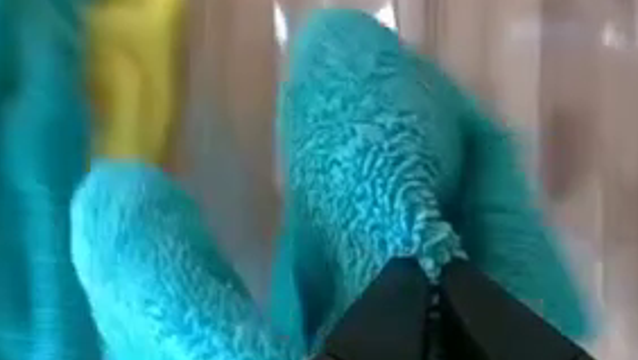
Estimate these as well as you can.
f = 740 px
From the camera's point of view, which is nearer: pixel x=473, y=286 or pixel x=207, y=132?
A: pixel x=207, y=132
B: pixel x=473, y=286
B
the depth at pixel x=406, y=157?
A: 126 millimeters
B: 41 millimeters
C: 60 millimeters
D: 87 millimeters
A
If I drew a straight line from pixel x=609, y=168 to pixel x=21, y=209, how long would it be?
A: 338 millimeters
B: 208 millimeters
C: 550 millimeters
B
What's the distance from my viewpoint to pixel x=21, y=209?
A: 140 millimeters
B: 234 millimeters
B
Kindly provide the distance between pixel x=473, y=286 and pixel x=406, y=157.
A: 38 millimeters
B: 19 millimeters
A
